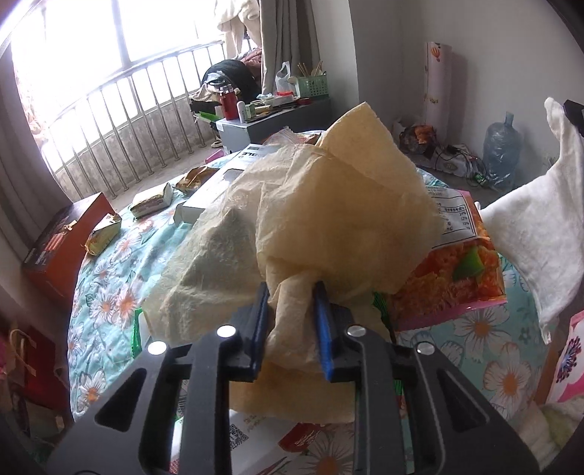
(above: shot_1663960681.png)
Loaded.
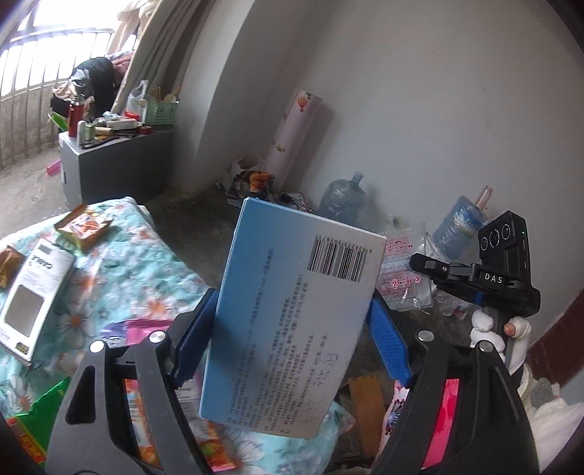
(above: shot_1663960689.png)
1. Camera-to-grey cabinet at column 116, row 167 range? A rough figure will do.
It's roughly 775 millimetres from the lens.
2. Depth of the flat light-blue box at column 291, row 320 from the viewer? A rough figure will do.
Looks like 101 millimetres.
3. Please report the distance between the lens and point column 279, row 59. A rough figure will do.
1188 millimetres, roughly.
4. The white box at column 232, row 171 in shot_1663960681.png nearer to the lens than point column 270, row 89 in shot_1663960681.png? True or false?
true
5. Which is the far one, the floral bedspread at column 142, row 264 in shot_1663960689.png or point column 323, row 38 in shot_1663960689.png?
Point column 323, row 38 in shot_1663960689.png lies farther out.
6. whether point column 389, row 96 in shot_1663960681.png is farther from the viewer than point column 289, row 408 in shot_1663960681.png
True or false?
true
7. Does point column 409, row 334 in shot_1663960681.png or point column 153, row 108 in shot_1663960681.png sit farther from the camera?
Point column 153, row 108 in shot_1663960681.png is more distant.
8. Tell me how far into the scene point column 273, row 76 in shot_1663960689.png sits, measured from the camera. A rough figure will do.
1285 millimetres or so.
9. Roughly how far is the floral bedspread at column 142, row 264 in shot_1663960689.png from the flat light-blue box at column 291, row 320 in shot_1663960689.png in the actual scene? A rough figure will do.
Estimated: 305 millimetres.
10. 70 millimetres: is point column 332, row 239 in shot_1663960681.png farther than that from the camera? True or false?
true
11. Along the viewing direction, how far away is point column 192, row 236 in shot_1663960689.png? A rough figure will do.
That's 1081 millimetres.
